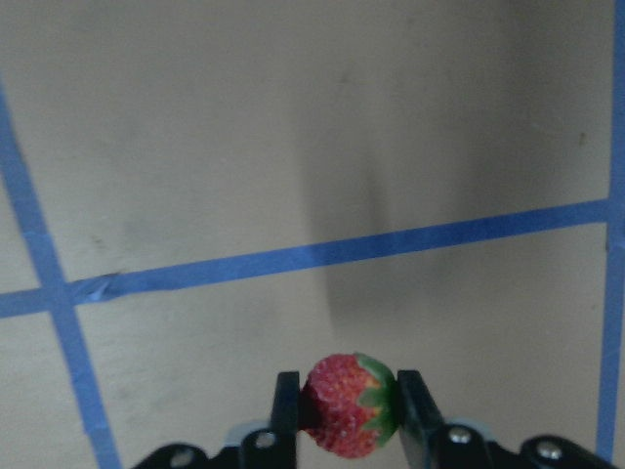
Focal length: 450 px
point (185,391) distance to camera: 19.7 centimetres
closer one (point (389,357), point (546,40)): point (546,40)
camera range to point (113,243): 17.6 centimetres
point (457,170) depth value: 18.5 centimetres
